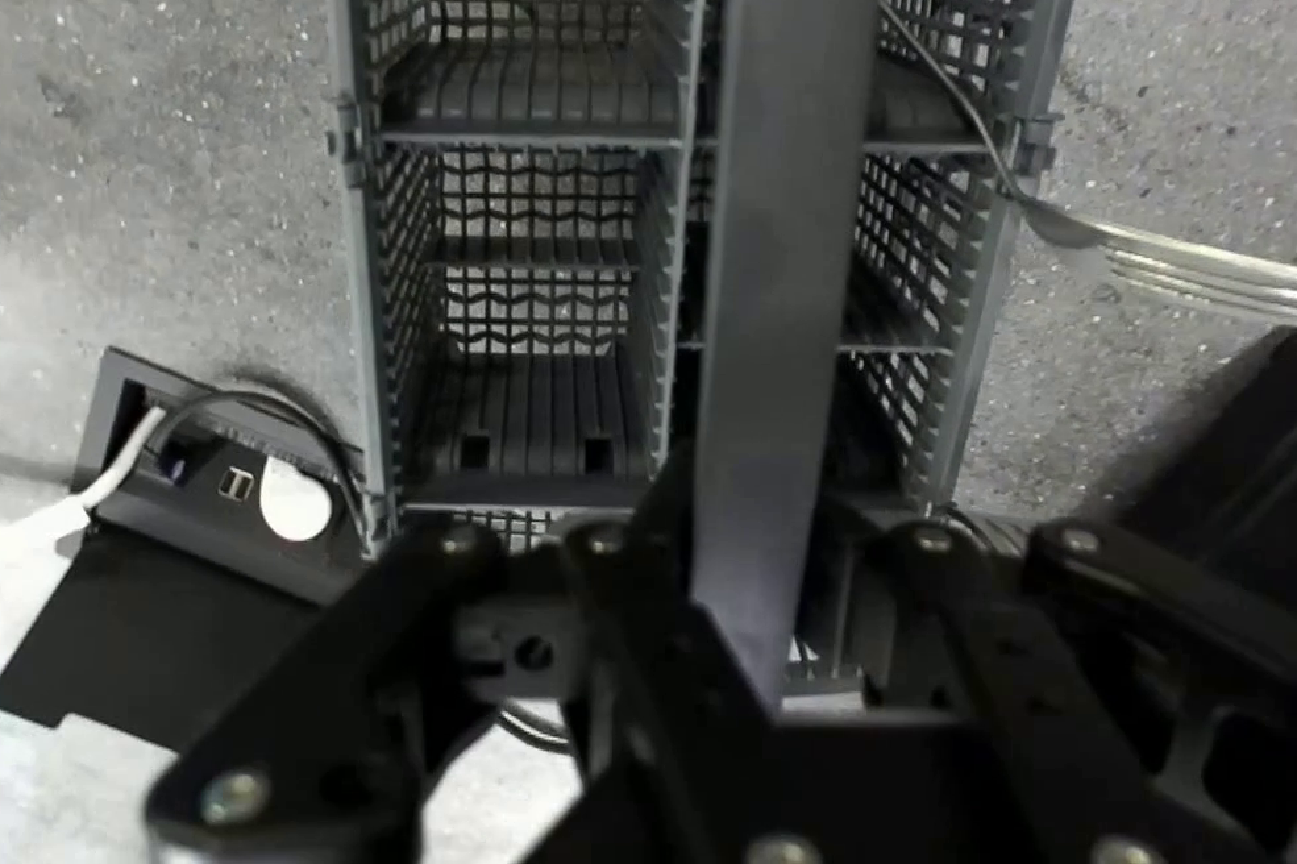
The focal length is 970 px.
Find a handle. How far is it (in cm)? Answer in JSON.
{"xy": [780, 244], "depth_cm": 12.7}
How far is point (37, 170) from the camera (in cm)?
42.5
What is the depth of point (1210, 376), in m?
0.428
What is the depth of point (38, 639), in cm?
48.0
